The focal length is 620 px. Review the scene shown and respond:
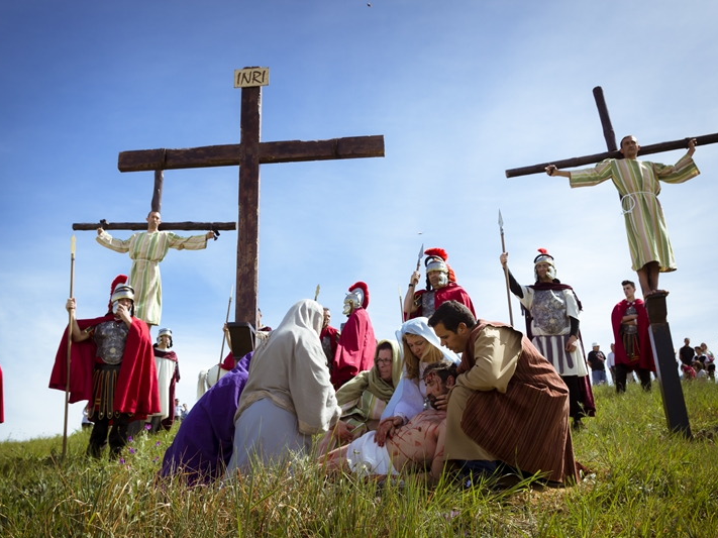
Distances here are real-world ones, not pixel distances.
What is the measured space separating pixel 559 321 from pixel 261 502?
17.8ft

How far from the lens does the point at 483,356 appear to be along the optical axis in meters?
3.65

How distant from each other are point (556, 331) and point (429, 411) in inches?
140

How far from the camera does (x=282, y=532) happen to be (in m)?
2.52

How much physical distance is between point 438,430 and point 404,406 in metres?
0.74

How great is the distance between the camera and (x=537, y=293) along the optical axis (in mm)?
7475

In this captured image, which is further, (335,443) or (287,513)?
(335,443)

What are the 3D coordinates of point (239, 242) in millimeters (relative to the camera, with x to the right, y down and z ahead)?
(-1280, -281, 6606)

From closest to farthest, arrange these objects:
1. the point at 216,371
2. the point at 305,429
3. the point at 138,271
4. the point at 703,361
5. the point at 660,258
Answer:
the point at 305,429
the point at 660,258
the point at 138,271
the point at 216,371
the point at 703,361

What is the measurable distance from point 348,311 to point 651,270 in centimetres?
402

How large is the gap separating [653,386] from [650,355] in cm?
64

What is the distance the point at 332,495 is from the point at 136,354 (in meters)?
4.37

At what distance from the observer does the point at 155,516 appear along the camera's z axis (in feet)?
8.49

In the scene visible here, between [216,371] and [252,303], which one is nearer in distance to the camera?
[252,303]

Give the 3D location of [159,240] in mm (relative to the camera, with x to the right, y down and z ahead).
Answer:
(-2656, -375, 8145)

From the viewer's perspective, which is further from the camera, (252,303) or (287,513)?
(252,303)

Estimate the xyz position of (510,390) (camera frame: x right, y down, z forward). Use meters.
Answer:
(0.91, 0.73, 3.75)

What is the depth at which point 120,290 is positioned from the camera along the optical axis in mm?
6910

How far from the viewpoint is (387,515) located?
108 inches

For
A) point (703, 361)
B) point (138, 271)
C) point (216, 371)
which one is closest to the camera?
point (138, 271)

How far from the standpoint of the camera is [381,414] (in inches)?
210

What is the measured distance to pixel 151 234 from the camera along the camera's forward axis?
820cm

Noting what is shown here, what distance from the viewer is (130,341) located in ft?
21.7
